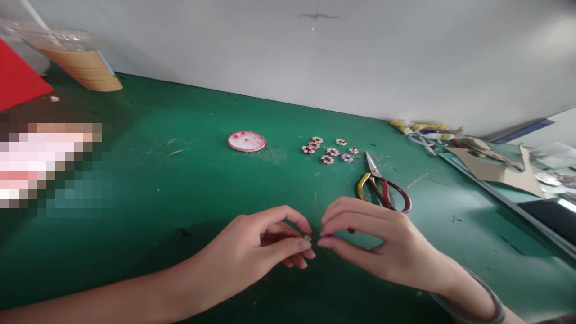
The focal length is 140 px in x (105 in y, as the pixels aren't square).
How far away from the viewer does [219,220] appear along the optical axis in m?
0.183

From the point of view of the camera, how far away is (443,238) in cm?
24.4

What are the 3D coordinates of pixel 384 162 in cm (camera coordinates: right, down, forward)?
(25.5, 0.0, 36.3)

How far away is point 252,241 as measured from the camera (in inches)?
4.92

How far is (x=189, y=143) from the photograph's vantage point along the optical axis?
0.871 feet

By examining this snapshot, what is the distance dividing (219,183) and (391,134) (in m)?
0.581

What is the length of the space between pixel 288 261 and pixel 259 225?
0.069 metres

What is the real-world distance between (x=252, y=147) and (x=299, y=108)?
29.9 cm

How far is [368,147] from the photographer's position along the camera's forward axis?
0.397m

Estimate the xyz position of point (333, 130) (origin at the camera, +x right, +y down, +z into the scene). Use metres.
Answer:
(0.143, -0.126, 0.421)

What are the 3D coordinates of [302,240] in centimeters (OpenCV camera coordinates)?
(1.6, 10.7, 14.3)

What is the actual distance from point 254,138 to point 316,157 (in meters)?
0.150

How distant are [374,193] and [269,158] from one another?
231mm

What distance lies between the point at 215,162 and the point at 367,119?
57.3 centimetres

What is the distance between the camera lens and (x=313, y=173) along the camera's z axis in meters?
0.278

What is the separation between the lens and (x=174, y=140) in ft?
0.866

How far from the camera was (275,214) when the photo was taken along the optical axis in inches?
5.56

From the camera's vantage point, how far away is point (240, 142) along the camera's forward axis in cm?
29.0
